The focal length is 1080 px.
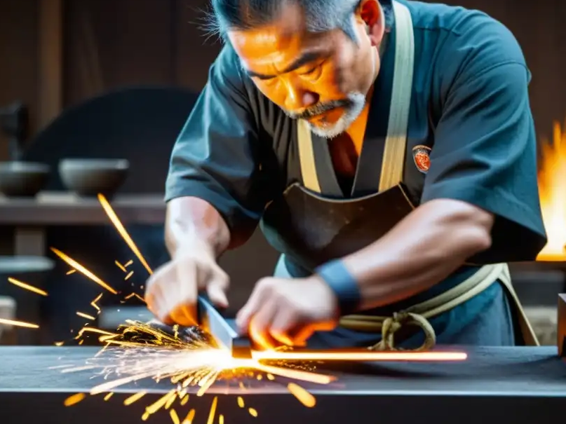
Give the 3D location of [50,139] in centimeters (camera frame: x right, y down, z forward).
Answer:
(-126, -40, 591)

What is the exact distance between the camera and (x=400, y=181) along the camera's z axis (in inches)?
101

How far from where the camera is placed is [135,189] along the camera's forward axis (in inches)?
233

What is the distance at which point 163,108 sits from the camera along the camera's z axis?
5.91m

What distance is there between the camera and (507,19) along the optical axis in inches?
233

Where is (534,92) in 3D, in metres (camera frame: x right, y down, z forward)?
(1.39, -0.66, 5.94)

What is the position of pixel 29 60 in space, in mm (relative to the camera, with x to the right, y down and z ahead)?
(-1440, -860, 6169)

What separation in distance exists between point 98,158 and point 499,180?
3944mm

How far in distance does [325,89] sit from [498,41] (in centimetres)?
44

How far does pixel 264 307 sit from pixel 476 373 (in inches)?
17.8

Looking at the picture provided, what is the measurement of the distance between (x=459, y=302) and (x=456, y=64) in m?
0.59

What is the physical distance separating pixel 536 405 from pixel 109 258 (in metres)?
3.90

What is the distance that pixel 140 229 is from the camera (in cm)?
531

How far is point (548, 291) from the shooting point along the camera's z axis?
5.30 meters

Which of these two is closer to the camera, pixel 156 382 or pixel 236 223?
pixel 156 382

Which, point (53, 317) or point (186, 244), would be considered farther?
point (53, 317)

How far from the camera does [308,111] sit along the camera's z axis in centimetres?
238

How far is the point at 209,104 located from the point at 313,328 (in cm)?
81

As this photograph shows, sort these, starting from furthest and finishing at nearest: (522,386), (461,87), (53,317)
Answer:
(53,317), (461,87), (522,386)

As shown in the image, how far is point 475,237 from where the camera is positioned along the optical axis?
2274 millimetres

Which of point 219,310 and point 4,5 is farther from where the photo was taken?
point 4,5

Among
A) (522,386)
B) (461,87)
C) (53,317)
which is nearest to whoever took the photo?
(522,386)

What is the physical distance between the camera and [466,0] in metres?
5.93
